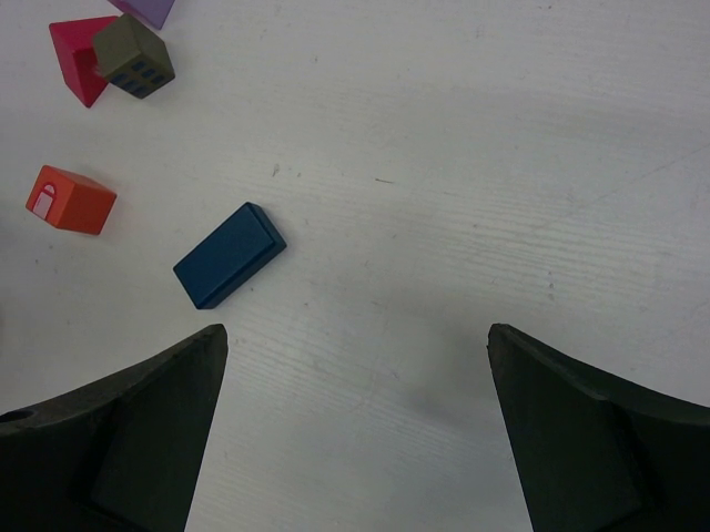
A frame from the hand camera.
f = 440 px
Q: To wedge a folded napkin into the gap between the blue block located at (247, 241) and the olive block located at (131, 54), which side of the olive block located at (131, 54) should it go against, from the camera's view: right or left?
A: right
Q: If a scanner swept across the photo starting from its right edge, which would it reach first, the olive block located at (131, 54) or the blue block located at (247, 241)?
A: the blue block
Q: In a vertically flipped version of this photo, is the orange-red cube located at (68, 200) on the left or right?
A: left
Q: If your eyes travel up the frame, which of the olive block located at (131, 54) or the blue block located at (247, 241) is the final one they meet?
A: the olive block
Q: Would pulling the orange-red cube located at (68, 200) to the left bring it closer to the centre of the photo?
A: no
